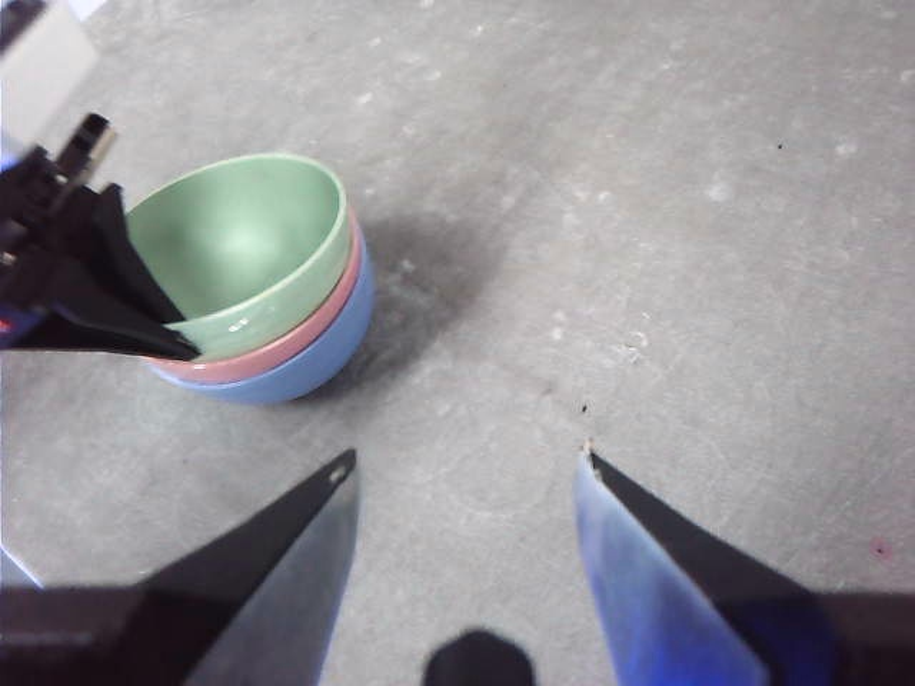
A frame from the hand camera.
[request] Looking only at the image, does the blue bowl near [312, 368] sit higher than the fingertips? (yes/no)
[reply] yes
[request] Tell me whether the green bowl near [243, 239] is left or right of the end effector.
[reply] left
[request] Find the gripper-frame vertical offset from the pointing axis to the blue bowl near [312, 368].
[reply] 7.1cm down
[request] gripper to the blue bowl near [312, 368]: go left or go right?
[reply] left
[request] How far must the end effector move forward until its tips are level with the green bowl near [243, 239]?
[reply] approximately 30.6cm
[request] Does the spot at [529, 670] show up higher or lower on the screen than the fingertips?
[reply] lower
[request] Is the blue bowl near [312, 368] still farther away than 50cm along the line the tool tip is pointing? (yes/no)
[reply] no
